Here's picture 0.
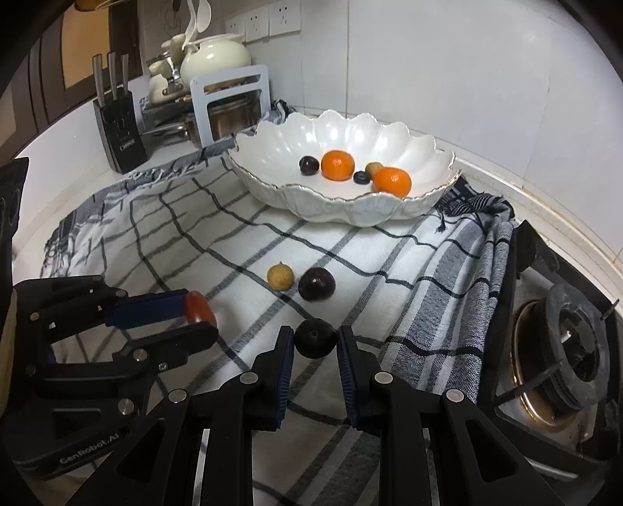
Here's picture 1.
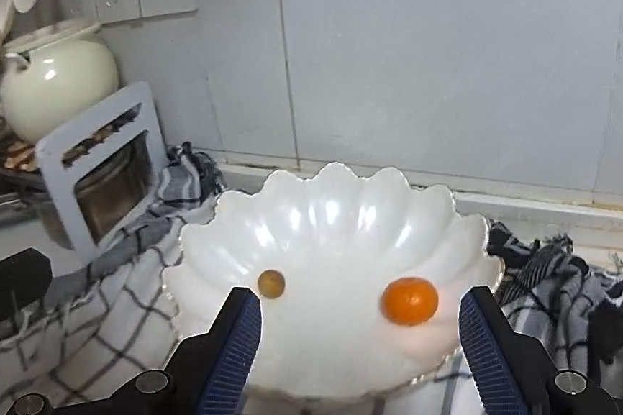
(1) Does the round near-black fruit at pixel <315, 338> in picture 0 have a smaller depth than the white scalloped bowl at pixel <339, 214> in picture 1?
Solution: Yes
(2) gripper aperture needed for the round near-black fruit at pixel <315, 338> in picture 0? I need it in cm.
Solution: 2.1 cm
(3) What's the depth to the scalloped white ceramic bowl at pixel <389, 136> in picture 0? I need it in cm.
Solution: 33.4 cm
